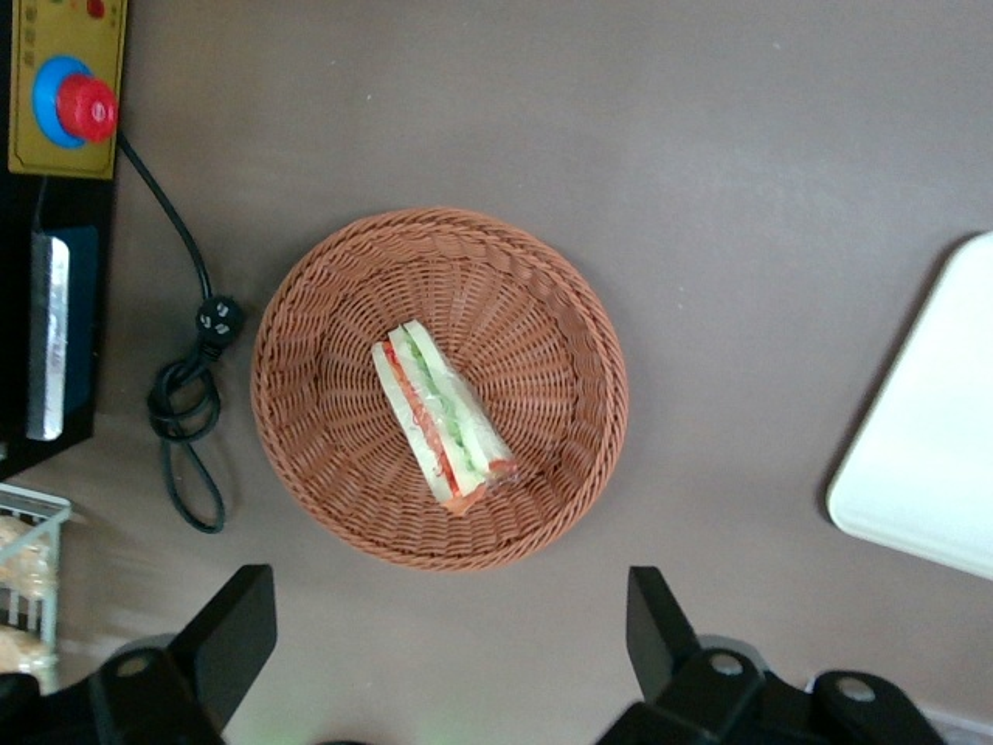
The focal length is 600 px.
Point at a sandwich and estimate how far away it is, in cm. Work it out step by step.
Position in the image: (441, 413)
Endpoints: (405, 436), (471, 392)
Size in the image = √((471 − 405)² + (436 − 392)²) = 79 px
True size ≈ 5.8 cm
Depth = focal length × true size / size in the image = 600 × 5.8 / 79 = 44.1 cm
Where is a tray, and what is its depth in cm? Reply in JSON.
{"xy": [933, 452], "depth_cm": 50.2}
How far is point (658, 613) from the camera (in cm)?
12.2
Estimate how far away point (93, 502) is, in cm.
57.2
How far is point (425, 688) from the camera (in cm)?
60.8
